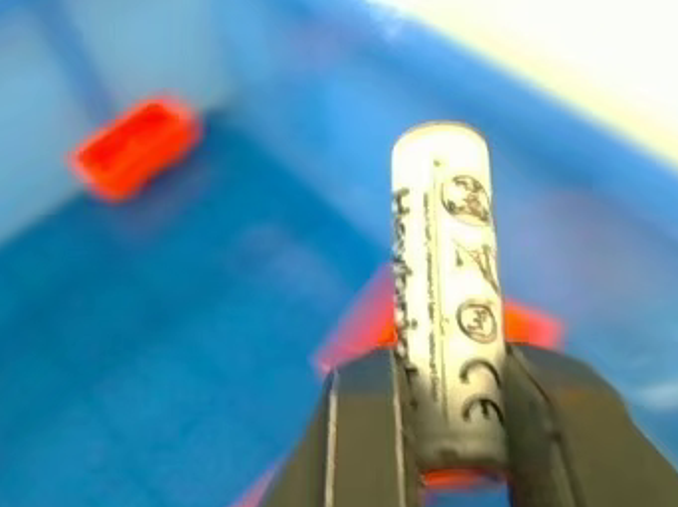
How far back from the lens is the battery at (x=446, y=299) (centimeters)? 9.9 cm from the camera.
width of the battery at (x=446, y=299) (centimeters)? 1.4 cm
